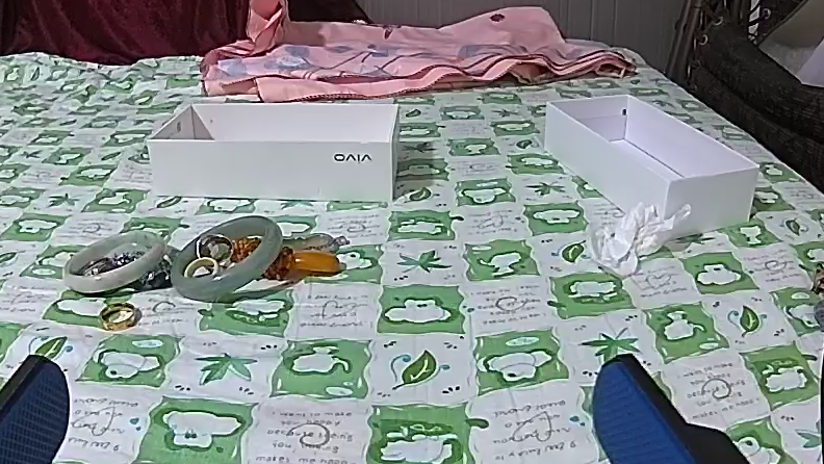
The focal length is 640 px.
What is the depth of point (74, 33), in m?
0.918
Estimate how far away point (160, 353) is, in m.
0.304
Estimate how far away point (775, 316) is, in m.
0.289
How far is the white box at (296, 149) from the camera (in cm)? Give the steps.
Real size: about 18.2 cm
Edge pixels: (149, 147), (395, 152)
Apparent size = sqrt((395 - 149)^2 + (152 - 147)^2) = 246 px
Depth = focal length * real size / apparent size = 640 * 18.2 / 246 = 47.3 cm
